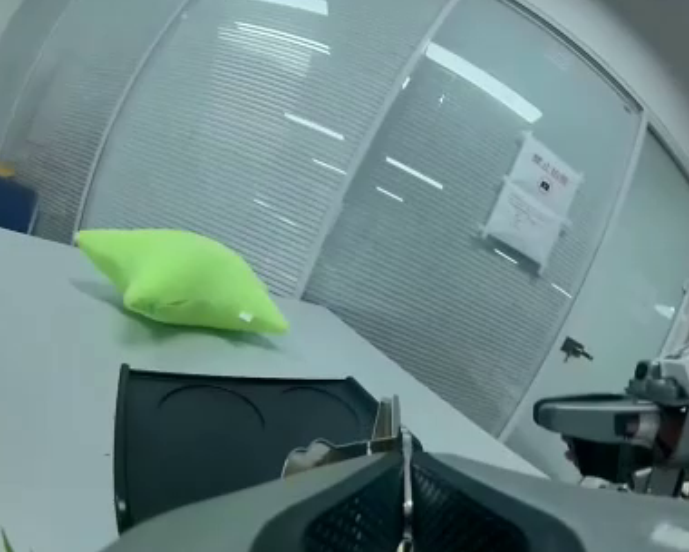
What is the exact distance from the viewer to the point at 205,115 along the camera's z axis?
0.966 m

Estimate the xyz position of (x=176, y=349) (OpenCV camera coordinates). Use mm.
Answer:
(-252, 100, 379)

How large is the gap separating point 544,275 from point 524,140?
0.557 metres

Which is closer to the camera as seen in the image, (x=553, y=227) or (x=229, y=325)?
(x=229, y=325)

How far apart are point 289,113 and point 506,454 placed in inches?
46.80

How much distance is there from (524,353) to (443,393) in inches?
15.91

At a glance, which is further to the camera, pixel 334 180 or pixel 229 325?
pixel 334 180

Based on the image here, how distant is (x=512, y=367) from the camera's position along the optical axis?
38.73 inches

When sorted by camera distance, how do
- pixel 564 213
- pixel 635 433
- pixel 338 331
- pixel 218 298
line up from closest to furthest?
pixel 635 433 → pixel 218 298 → pixel 338 331 → pixel 564 213

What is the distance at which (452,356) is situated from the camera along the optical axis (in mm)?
994

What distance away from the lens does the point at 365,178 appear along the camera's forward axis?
95.8 centimetres

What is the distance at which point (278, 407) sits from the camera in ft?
0.781

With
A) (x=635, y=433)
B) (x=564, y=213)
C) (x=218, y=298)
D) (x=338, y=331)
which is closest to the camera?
(x=635, y=433)

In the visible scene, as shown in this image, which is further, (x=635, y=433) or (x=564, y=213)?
(x=564, y=213)

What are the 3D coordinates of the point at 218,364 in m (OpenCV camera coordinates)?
(-0.190, 0.125, 0.387)

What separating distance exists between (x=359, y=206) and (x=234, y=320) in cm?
65.4

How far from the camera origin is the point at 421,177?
37.16 inches

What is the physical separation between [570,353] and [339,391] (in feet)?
4.032

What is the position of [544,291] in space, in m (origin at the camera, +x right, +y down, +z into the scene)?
(0.826, 0.043, 0.947)

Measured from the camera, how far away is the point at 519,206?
36.20 inches

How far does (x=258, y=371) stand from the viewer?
0.412 metres

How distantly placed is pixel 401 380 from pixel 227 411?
45.2 centimetres

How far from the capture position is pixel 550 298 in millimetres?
948
